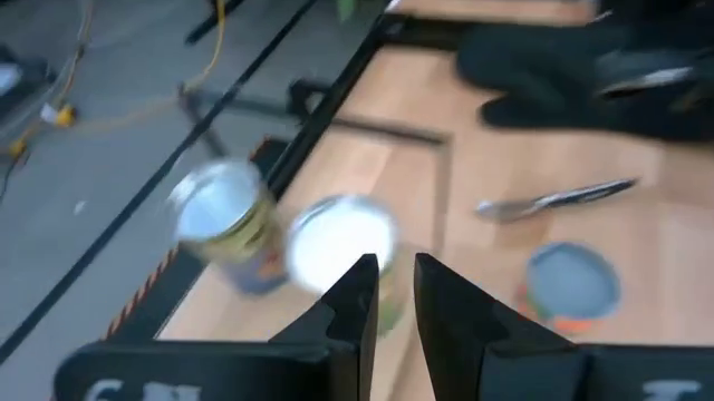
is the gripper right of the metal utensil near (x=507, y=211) nope
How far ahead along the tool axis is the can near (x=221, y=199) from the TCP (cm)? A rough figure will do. 14
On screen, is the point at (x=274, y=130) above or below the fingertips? above
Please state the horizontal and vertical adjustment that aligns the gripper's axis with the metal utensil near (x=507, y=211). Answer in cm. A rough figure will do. right 14, down 8
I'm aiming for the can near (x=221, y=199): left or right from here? left
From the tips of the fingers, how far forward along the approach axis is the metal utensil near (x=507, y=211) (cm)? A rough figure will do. 25
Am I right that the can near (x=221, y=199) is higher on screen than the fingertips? yep
